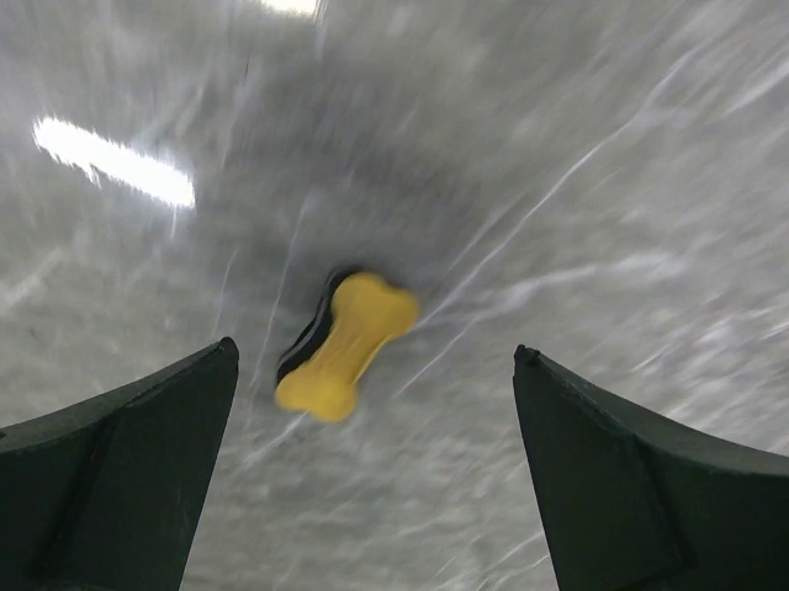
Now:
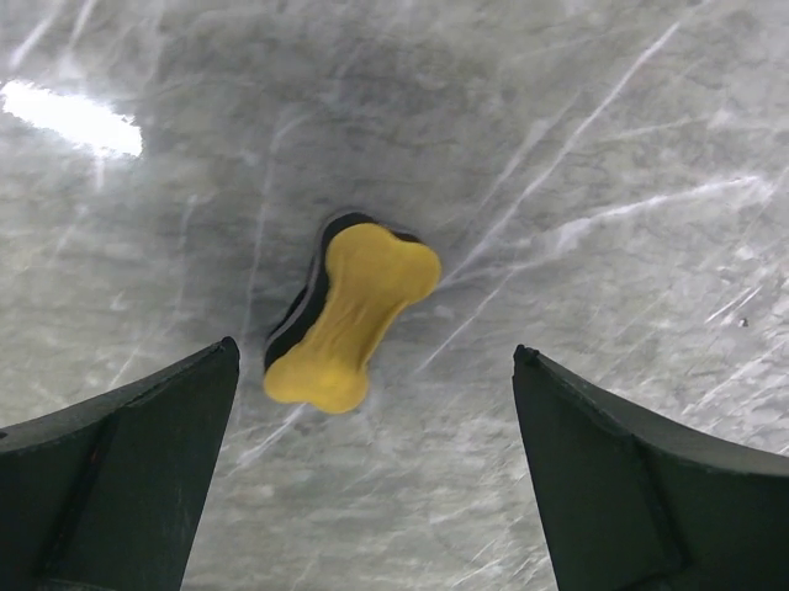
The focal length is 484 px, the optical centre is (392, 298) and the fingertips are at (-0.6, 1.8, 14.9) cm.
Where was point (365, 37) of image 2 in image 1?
[374, 143]
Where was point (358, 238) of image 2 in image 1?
[357, 285]
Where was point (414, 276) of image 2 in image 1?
[398, 316]
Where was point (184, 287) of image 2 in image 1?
[221, 314]
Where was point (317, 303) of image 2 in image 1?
[322, 333]
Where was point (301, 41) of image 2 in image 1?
[328, 144]
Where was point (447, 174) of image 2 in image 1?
[428, 241]
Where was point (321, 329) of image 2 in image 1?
[323, 353]
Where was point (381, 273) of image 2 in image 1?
[372, 313]
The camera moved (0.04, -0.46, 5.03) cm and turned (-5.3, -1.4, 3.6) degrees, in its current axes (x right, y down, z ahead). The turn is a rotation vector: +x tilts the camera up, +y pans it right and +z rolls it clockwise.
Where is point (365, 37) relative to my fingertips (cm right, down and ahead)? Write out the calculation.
In image 1: (374, 143)
Lens distortion: small
With the camera's turn undone = (374, 143) rotated by (5.3, 1.4, -3.6) degrees = (374, 93)
Disparity in y = 93 - 37 = 56 px
Pixels from centre = 93 - 298 = -205 px
Depth = (focal length · move down - pixels from centre · move ahead) / disparity = (484 · (-0.46) - (-205) · 5.03) / 56 = (-222.64 - (-1031.15)) / 56 = 808.51 / 56 = 14.4 cm
Right of the camera = (x - centre x) · depth / focal length = (365 - 392) · 14.4 / 484 = -0.8 cm
Down from the camera = (y - centre y) · depth / focal length = (37 - 298) · 14.4 / 484 = -7.8 cm
From the fingertips = (right, down, depth) - fingertips = (-0.8, -7.8, 14.4) - (-0.6, 1.8, 14.9) = (-0.2, -9.6, -0.5) cm
Would the fingertips close on that exact spot? no
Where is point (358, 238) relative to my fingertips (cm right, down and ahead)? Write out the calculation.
In image 1: (357, 285)
Lens distortion: small
With the camera's turn undone = (357, 285) rotated by (5.3, 1.4, -3.6) degrees = (367, 242)
Disparity in x = 367 - 358 = 9 px, too small to triangulate
Depth ≈ 14.9 cm
Right of the camera = (x - centre x) · depth / focal length = (358 - 392) · 14.9 / 484 = -1.0 cm
Down from the camera = (y - centre y) · depth / focal length = (238 - 298) · 14.9 / 484 = -1.8 cm
From the fingertips = (right, down, depth) - fingertips = (-1.0, -1.8, 14.9) - (-0.6, 1.8, 14.9) = (-0.4, -3.6, 0.0) cm
Would the fingertips close on that exact spot? no
